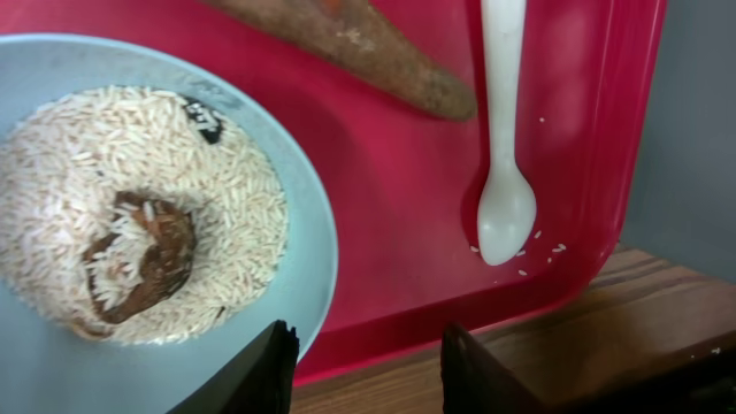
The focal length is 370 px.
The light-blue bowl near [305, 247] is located 0.05 meters from the end effector's fingertips.
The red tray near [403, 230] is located 0.08 meters from the end effector's fingertips.
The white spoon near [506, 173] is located 0.12 meters from the end effector's fingertips.
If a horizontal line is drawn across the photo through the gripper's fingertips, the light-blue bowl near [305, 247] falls above it.
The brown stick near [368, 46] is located 0.09 meters from the end effector's fingertips.
